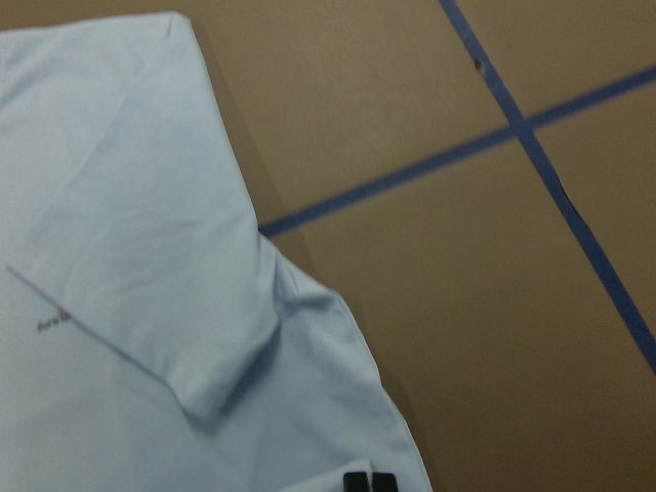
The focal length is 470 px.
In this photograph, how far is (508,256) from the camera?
276 mm

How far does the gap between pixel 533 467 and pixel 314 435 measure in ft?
0.374

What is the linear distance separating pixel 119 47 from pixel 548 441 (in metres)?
0.386

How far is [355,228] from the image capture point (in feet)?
0.961

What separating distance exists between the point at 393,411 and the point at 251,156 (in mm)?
183

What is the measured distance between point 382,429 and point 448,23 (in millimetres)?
271

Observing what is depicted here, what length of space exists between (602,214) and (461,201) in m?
0.080

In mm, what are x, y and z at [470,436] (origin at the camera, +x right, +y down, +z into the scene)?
(75, 101, 250)

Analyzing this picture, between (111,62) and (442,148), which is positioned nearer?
(442,148)

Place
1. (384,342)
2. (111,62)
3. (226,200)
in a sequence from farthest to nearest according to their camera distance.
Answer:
(111,62), (226,200), (384,342)

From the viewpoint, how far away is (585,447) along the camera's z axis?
0.242 m

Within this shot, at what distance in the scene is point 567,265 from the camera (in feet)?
0.888

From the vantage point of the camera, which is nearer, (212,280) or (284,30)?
(212,280)

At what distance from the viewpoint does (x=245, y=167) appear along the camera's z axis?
315 millimetres

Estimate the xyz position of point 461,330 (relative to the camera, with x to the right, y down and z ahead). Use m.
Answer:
(0.074, 0.048, 0.267)

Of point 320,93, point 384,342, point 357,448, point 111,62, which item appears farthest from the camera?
point 111,62

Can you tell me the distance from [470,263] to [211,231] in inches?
6.25

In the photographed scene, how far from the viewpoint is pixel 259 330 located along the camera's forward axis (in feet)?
0.884

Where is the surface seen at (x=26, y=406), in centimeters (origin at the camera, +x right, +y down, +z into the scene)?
(-18.1, 9.7, 28.2)

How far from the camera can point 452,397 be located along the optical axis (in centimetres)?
25.7

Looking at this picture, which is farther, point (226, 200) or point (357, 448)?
point (226, 200)

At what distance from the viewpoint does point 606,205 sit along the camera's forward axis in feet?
0.914

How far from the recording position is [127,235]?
304 millimetres
